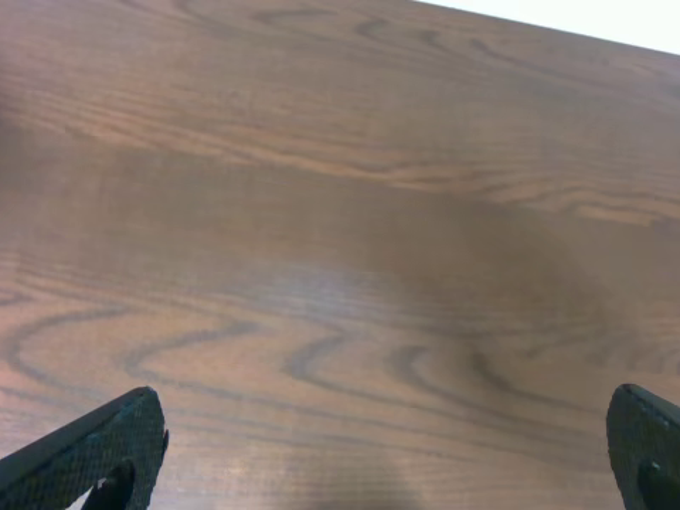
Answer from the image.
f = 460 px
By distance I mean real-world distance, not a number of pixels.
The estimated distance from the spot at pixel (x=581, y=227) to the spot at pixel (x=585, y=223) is 10mm.
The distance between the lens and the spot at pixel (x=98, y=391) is 390mm.
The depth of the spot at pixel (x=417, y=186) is 513mm.
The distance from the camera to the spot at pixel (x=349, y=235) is 476mm.
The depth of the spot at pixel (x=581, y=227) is 507mm.
